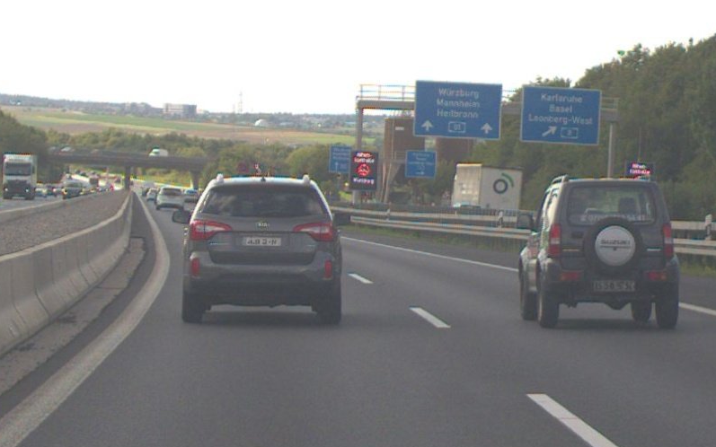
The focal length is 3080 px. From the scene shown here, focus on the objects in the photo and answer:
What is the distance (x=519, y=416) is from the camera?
20.9 metres

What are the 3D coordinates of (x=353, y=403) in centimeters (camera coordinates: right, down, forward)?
(-3, 130, 2229)

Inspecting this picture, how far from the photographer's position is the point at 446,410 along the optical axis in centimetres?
2160

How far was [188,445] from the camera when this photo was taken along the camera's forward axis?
60.4 ft

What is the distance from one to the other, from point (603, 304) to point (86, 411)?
1362 centimetres

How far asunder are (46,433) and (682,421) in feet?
14.4

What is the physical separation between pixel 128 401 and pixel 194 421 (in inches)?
75.4

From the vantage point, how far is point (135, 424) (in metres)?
20.1

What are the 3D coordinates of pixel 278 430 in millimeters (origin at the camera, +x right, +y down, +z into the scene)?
(-506, 1308, 19605)

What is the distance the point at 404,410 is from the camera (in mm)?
21559

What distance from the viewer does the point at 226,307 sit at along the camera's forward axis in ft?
112

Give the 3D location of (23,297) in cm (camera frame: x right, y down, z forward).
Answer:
(-326, 72, 3000)

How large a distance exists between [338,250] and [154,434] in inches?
573

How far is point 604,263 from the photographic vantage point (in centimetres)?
3377

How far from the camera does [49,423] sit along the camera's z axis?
20.1 meters

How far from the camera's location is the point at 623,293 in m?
33.9
